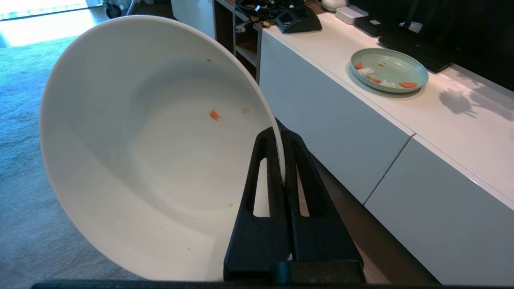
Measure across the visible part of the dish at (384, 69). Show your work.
Real span ≈ 19.7 cm
Edges: (350, 61), (427, 80)
Span in pixels = sqrt((427 - 350)^2 + (80 - 61)^2) = 79 px
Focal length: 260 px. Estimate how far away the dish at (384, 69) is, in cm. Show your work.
Distance from the camera = focal length * real span / span in pixels = 260 * 19.7 / 79 = 64.8 cm
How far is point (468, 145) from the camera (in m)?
0.531
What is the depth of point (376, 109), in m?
0.605
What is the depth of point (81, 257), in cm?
74.4
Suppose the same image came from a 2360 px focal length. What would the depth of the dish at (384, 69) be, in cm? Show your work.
Distance from the camera = focal length * real span / span in pixels = 2360 * 19.7 / 79 = 588.5 cm
